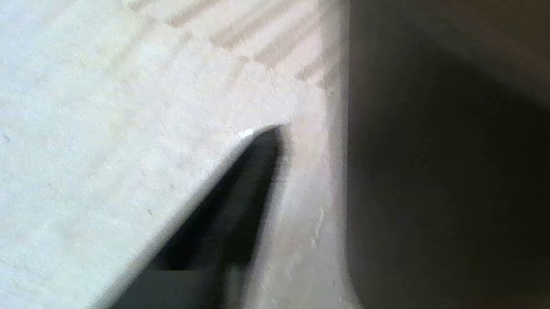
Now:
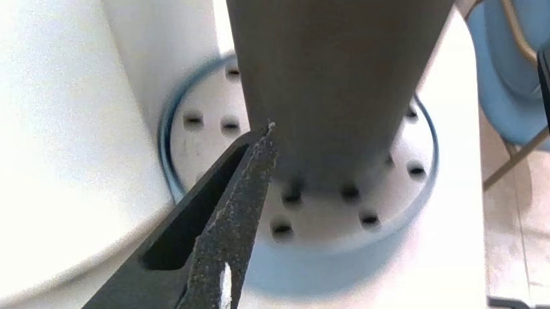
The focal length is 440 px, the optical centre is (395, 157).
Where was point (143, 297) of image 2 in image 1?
on the gripper
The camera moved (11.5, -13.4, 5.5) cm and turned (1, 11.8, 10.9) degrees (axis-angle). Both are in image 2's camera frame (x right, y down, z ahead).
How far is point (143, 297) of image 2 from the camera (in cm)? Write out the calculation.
In image 1: it moves with the camera, so can't triangulate
Depth by eye ≈ 7.0 cm
